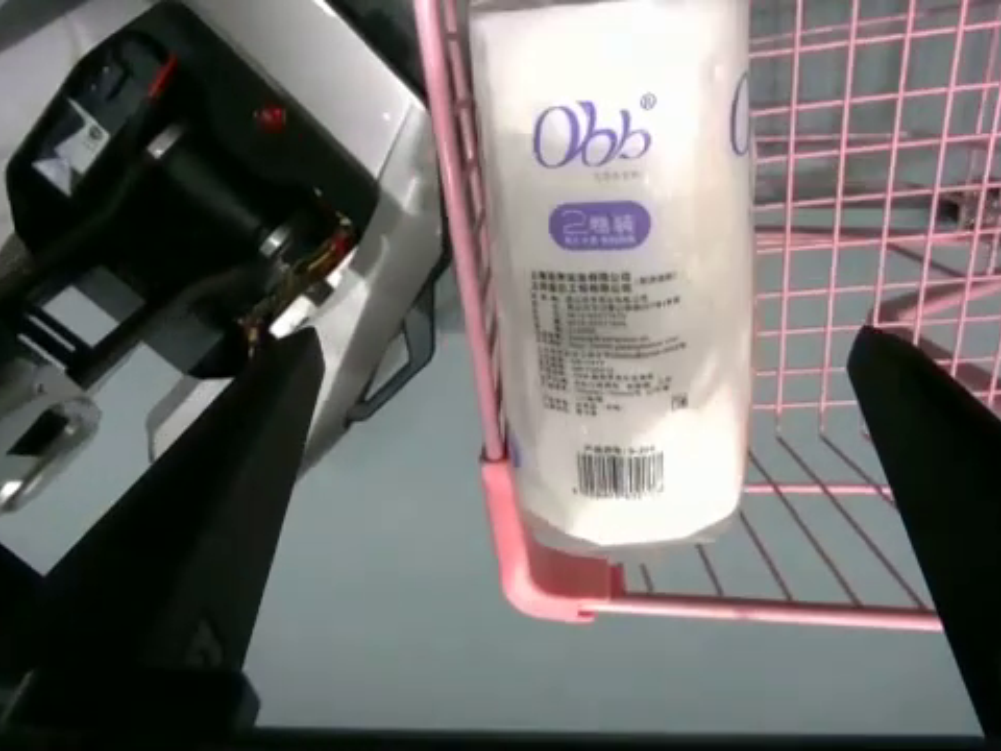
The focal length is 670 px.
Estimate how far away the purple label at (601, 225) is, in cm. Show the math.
True size: about 2.4 cm
Opposite edges: (549, 225), (647, 225)
Size in the image = 647 - 549 = 98 px
Depth = focal length * true size / size in the image = 670 * 2.4 / 98 = 16.4 cm
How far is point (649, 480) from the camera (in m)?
0.195
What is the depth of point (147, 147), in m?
0.681
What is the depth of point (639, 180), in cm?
15.6
